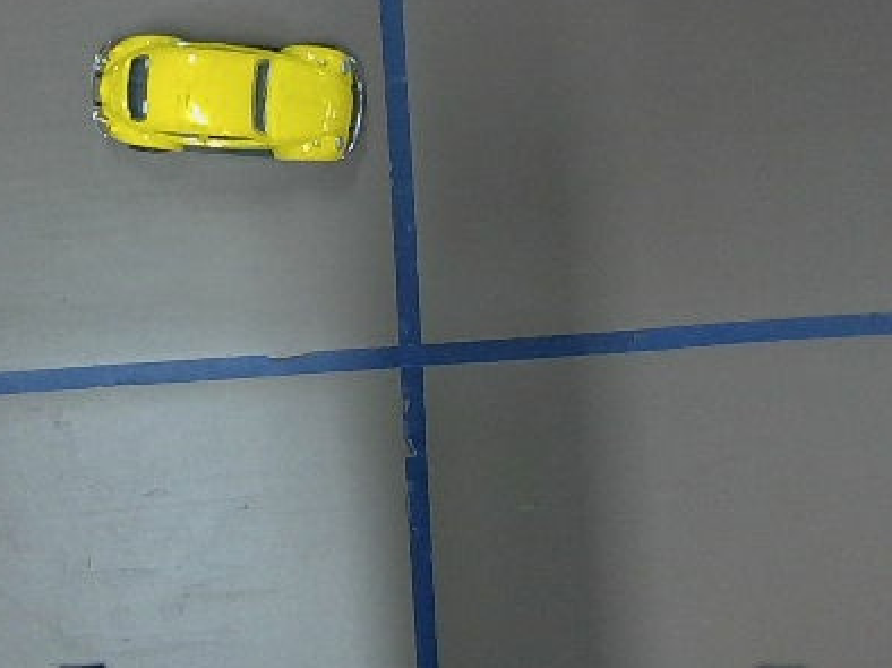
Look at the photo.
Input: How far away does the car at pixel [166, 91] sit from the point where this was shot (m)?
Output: 0.426
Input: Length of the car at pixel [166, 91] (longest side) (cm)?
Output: 11.6
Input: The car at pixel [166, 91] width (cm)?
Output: 4.3
